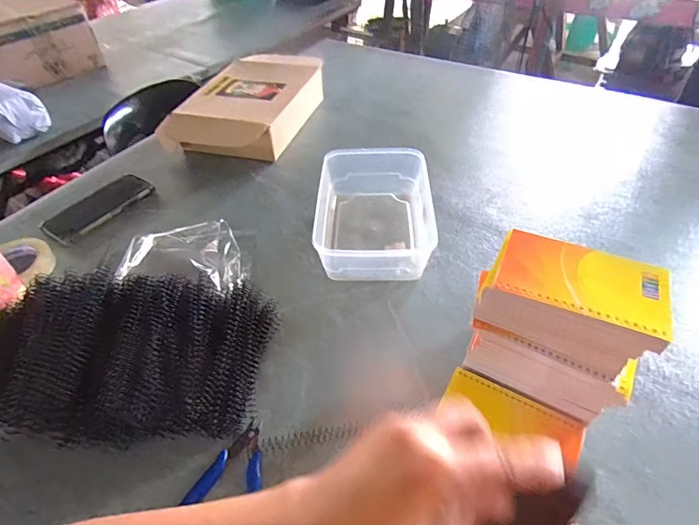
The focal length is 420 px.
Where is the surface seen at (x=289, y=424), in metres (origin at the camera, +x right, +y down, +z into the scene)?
(-0.062, 0.168, 0.438)

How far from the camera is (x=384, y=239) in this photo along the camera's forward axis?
620mm

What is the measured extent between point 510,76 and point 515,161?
39.8cm

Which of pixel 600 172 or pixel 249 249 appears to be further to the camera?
pixel 600 172

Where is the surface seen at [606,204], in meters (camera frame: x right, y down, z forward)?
(0.407, -0.092, 0.670)

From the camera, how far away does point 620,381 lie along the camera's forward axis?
0.366 meters

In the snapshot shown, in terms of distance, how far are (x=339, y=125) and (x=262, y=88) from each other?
182 mm

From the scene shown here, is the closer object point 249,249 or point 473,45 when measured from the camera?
point 249,249

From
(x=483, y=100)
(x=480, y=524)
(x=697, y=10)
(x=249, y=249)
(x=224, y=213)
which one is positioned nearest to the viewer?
(x=480, y=524)

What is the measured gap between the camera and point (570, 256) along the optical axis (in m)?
0.380

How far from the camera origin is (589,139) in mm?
851

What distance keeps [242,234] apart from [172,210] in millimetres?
180

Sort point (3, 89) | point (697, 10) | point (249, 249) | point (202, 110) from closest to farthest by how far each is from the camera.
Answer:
point (249, 249) < point (202, 110) < point (3, 89) < point (697, 10)

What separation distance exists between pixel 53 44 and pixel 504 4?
1.737 metres

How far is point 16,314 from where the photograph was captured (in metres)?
0.525

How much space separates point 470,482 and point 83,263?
63.4 centimetres

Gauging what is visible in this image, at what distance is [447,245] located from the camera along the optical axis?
2.023ft

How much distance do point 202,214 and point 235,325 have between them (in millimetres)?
295

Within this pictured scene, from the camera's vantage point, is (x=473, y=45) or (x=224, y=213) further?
(x=473, y=45)

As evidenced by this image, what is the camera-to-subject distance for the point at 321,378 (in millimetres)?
469

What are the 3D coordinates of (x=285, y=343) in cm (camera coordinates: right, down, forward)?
(-7.7, 9.6, 50.4)

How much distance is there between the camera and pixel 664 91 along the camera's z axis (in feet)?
5.997

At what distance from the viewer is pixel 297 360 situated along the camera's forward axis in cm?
48.4
